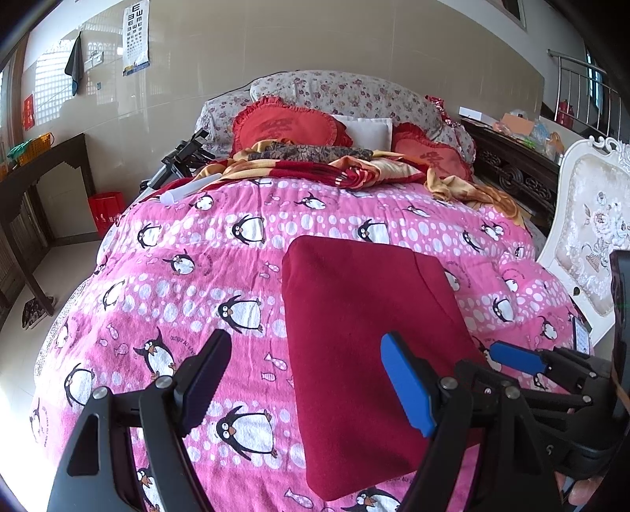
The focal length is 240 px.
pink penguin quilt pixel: <197, 267>
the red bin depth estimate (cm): 109.3
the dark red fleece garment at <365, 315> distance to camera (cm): 20.1
